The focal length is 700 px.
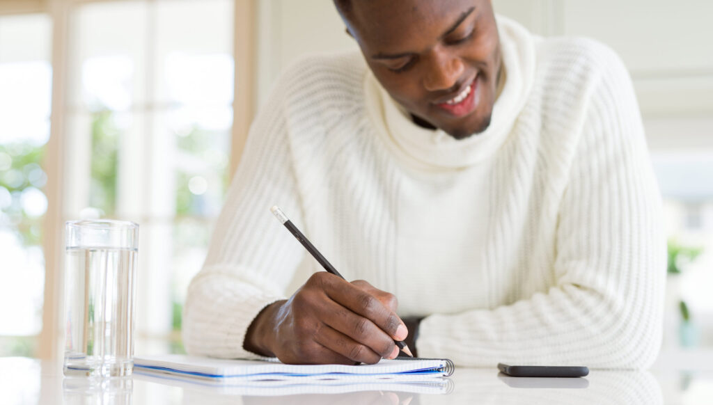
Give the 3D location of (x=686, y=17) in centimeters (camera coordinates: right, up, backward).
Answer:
(106, 59, -224)

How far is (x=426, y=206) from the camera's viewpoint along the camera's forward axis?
4.44 feet

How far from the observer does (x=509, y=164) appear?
4.37ft

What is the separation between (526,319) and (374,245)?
0.38m

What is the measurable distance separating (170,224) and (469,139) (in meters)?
2.08

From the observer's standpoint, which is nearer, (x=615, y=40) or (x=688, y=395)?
(x=688, y=395)

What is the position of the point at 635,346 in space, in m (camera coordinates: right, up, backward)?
(0.40, -0.21, -1.02)

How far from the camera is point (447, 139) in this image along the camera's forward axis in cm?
132

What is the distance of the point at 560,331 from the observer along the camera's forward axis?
3.40ft

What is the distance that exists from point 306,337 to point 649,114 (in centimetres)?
188

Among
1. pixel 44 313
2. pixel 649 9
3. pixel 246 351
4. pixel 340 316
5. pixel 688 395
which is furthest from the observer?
pixel 44 313

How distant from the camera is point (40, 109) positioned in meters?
4.65

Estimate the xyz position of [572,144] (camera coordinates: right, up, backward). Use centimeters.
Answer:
(38, 10, -124)

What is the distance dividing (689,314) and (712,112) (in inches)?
26.3

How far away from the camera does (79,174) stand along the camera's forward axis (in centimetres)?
315

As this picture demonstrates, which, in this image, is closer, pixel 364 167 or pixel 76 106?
pixel 364 167

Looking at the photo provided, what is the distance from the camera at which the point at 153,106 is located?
312 centimetres

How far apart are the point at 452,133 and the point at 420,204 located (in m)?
0.15

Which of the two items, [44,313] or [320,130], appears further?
[44,313]

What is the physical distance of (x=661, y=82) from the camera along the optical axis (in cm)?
225

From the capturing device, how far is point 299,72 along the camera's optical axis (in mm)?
1442

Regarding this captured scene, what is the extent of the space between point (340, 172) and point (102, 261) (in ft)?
2.33

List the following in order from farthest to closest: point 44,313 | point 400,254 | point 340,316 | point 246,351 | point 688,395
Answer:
point 44,313 → point 400,254 → point 246,351 → point 340,316 → point 688,395
